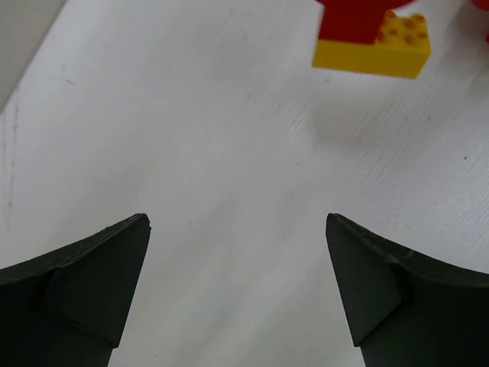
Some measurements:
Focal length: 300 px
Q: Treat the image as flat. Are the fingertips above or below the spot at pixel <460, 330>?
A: above
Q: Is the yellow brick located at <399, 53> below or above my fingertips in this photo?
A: above
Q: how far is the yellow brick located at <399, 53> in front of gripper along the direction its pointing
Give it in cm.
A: 8.0 cm
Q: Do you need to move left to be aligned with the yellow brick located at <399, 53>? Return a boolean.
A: false
